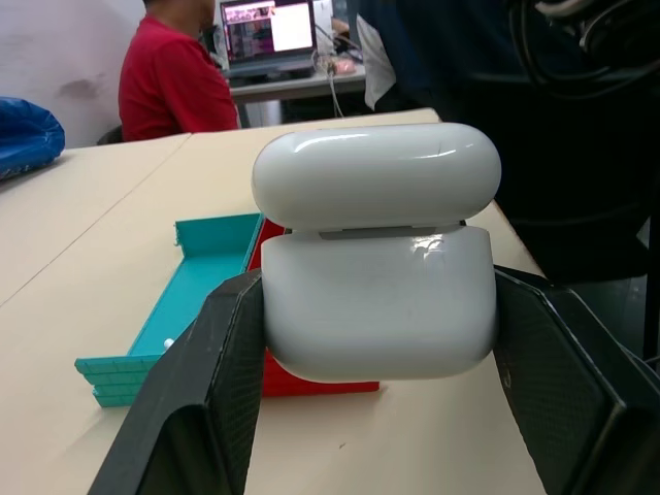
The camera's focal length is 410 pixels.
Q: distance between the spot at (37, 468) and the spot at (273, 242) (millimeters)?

193

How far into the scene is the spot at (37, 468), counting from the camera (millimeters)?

194

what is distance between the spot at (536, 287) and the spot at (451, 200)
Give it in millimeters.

23

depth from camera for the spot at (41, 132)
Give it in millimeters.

697

